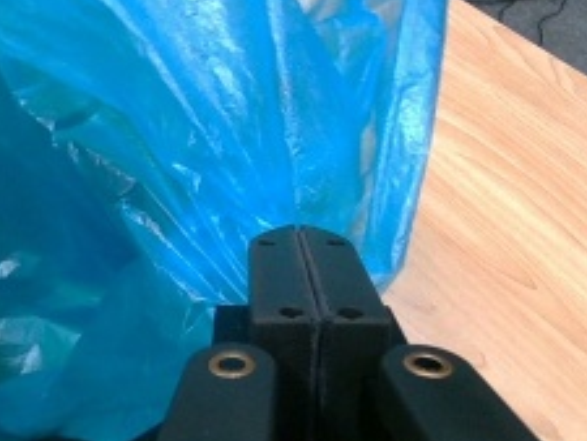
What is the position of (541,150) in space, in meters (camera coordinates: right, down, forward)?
(0.177, -0.050, 0.430)

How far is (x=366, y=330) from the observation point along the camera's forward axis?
0.078m

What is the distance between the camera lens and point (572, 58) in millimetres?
1463

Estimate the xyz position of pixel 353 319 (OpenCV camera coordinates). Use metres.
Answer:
(0.008, 0.014, 0.079)

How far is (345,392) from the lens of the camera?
79mm

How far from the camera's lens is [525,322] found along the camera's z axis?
0.346 meters

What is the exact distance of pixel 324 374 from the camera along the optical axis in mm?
79

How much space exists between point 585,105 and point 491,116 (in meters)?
0.074

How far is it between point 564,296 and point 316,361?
1.053 feet

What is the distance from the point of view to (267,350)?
78 mm

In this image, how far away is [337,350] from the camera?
0.258 feet

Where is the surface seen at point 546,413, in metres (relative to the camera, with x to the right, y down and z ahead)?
(0.135, 0.104, 0.312)

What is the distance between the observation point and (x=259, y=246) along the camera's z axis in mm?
107

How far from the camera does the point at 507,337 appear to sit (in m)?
0.339

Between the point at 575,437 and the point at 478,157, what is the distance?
0.199 m

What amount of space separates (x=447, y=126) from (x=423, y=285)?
144 mm
